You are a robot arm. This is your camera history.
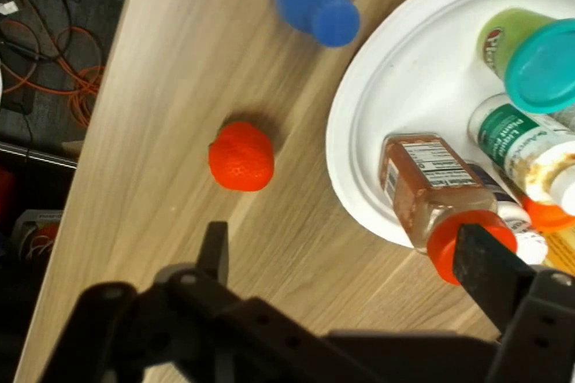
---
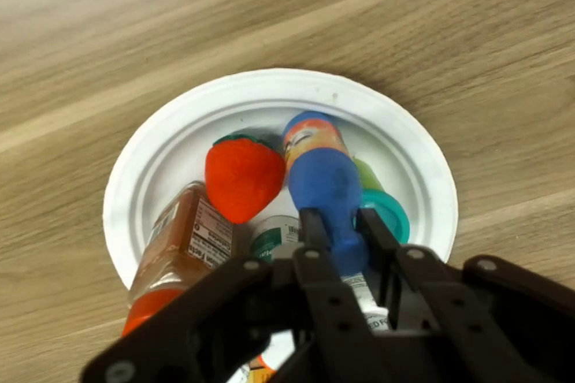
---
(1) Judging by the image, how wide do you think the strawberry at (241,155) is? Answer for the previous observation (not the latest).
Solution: About 4.3 centimetres, judging by the image.
